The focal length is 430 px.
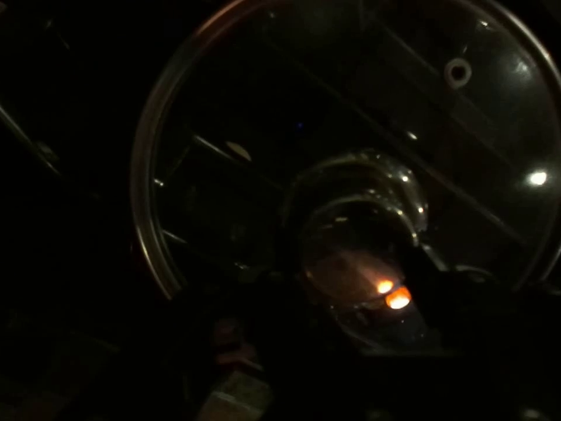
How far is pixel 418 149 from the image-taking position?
217mm

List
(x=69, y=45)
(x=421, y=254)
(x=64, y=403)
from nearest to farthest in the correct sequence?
(x=421, y=254), (x=69, y=45), (x=64, y=403)

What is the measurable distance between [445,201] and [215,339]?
15.8 centimetres

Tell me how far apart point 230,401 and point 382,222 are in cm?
25.1

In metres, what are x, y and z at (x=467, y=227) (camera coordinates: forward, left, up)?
(0.226, -0.097, -0.009)

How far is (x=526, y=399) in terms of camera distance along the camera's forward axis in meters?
0.073

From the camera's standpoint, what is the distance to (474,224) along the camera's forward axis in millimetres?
225

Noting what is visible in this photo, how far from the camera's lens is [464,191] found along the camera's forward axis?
223 mm

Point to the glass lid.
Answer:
[220, 205]

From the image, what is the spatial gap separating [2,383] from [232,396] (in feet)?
0.527

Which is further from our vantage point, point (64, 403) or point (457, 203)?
point (64, 403)

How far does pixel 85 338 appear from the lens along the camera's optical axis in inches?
11.70

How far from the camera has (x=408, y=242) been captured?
0.504 feet

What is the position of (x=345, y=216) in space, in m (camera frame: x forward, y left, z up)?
(0.151, -0.022, -0.002)

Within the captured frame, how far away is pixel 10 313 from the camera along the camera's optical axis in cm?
27.5

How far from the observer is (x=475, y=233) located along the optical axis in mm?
225

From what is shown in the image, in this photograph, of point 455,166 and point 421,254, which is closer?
point 421,254
